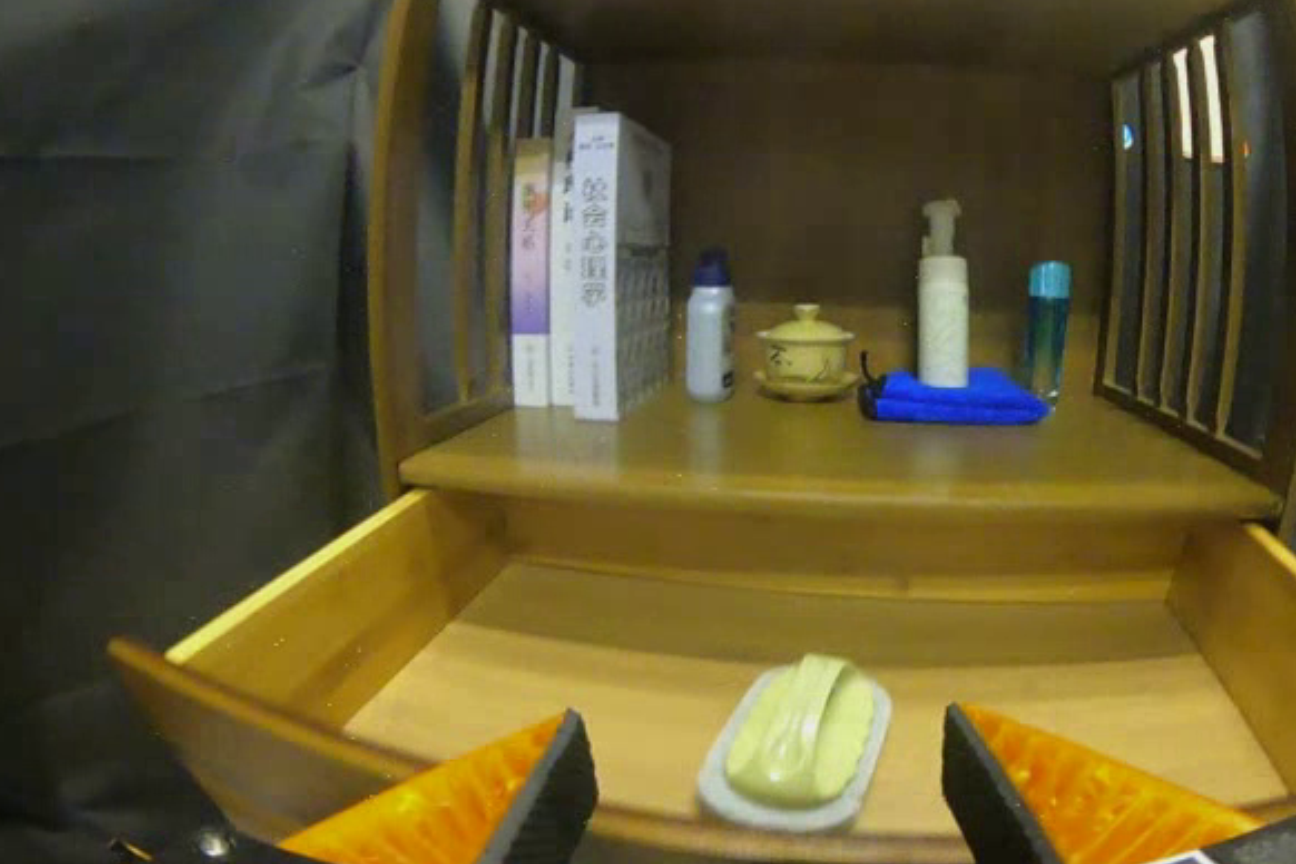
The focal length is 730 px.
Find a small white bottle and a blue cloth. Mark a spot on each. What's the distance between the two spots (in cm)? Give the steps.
Small white bottle: at (709, 303), depth ≈ 56.2 cm
Blue cloth: at (987, 399), depth ≈ 52.5 cm
Offset across the image ≈ 22.6 cm
Depth offset = 56.2 - 52.5 = 3.7 cm
Distance = sqrt(offset across the image^2 + depth offset^2) = sqrt(22.6^2 + 3.7^2) = 22.9 cm
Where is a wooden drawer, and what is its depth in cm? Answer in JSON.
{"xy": [493, 611], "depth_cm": 43.5}
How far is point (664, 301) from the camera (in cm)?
64.6
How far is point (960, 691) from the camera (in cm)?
35.9
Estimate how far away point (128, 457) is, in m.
0.643
